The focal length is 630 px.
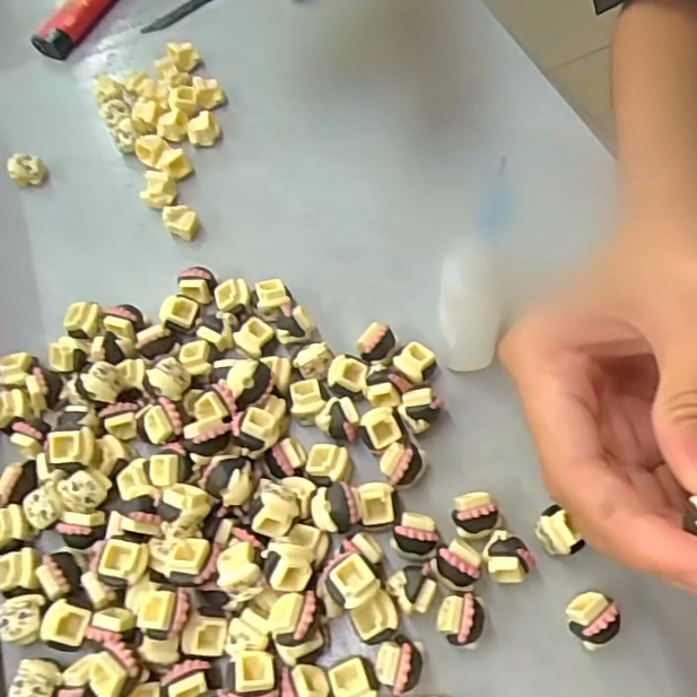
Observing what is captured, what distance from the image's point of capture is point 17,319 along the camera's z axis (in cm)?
28.2

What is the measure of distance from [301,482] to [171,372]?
6.3 centimetres

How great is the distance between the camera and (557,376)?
17.4 centimetres

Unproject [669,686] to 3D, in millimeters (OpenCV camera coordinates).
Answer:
(103, 108, 205)

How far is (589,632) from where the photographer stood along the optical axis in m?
0.200

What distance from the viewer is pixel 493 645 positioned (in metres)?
0.214

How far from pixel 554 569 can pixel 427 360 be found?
8.6 centimetres

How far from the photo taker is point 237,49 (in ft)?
1.147

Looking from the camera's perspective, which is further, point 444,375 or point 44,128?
point 44,128

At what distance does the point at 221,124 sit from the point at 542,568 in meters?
0.253

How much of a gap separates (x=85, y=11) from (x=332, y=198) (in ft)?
0.642

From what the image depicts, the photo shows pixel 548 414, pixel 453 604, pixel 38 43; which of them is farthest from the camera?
pixel 38 43

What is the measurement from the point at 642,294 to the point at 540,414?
46 mm

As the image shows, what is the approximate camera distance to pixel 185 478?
222 millimetres

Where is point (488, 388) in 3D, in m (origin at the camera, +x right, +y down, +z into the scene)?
(0.056, 0.016, 0.251)

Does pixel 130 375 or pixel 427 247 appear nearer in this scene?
pixel 130 375

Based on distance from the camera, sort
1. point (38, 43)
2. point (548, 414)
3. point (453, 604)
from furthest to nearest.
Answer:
1. point (38, 43)
2. point (453, 604)
3. point (548, 414)

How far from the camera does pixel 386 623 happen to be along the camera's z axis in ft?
0.678

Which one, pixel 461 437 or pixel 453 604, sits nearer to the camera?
pixel 453 604

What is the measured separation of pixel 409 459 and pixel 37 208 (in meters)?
0.222

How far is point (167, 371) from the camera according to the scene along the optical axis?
23.6cm

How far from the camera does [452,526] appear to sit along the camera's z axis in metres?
0.227

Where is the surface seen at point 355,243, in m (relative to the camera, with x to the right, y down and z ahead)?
(0.003, -0.048, 0.288)
